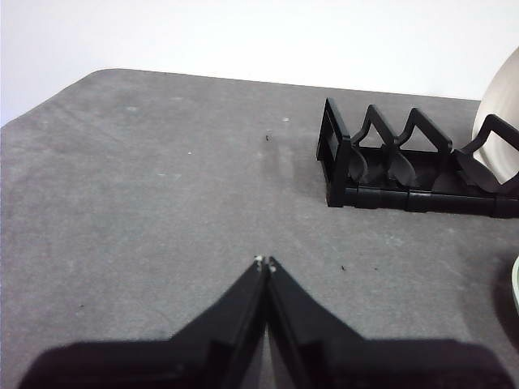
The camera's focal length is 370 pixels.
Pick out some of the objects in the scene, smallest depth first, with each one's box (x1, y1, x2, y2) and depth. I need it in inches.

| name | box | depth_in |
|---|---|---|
| black dish rack | [317, 98, 519, 218] | 17.4 |
| white plate | [472, 48, 519, 183] | 17.7 |

